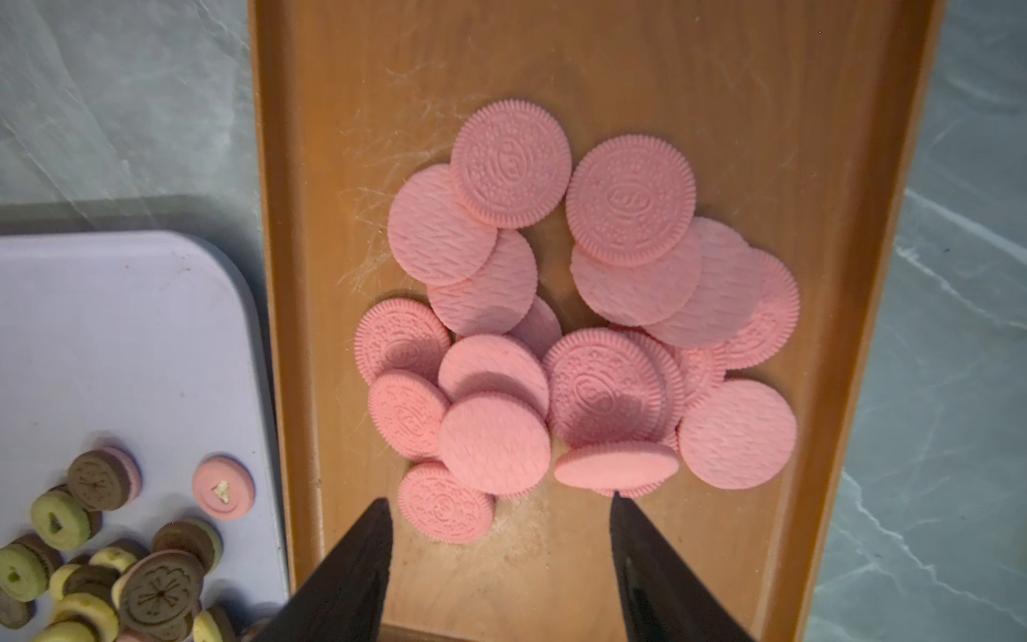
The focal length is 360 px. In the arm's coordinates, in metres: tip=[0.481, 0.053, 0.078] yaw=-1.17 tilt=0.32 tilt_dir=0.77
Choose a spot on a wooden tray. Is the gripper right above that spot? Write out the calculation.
Wooden tray: at (782, 90)
Where the gripper would land: (518, 435)
Offset right in the image ≈ 0.088 m
Offset up in the image ≈ 0.117 m
Image right, in the arm's axes = (cos(yaw), sin(yaw)) = (cos(-1.17), sin(-1.17)) = (0.390, -0.921)
Image up, in the arm's axes = (-sin(yaw), cos(yaw)) = (0.921, 0.390)
Move = offset right × image right + offset up × image up = 0.088 × (0.390, -0.921) + 0.117 × (0.921, 0.390) = (0.142, -0.035) m
Goal = tip + move = (0.481, 0.053) + (0.142, -0.035) = (0.623, 0.018) m
Distance to move = √(0.142² + (-0.035)²) = 0.146 m
Lined up (within 0.02 m)? 0.146 ≥ 0.02, so no
